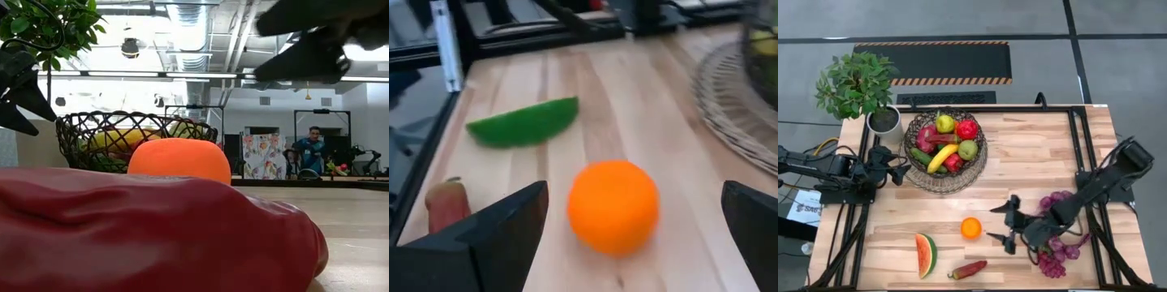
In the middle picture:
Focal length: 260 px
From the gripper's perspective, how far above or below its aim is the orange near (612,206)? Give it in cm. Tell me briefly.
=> Target offset 5.2 centimetres down.
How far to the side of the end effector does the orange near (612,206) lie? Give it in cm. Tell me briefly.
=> 0.8 centimetres left or so.
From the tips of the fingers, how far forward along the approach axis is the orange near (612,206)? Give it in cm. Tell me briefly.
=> Roughly 6.8 centimetres ahead of the tips.
